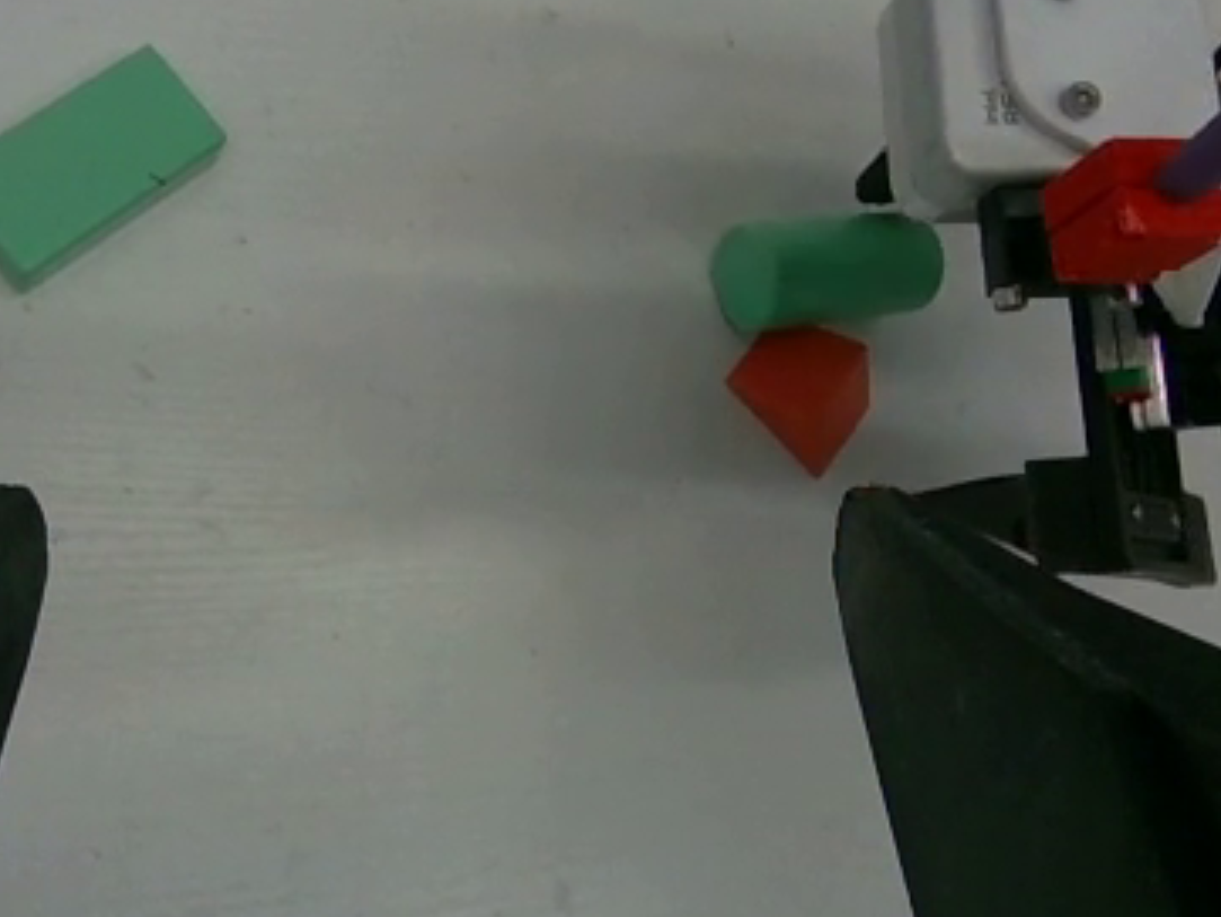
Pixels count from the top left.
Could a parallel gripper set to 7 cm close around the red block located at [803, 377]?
yes
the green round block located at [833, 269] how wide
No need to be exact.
3 cm
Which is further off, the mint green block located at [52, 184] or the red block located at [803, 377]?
the red block
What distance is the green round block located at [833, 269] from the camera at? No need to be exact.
35 cm
